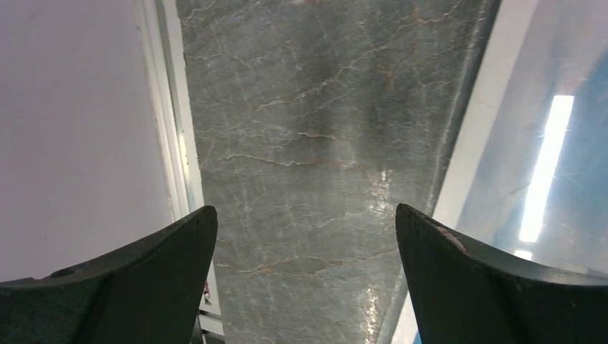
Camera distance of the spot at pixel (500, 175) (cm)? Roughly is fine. That's 17cm.
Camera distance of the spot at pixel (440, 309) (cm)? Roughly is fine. That's 10cm.
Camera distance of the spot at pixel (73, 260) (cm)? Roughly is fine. That's 25cm.
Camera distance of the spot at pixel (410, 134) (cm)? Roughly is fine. That's 18cm.
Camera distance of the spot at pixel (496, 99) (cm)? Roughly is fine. That's 16cm.
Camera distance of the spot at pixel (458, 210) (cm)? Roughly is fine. That's 19cm.
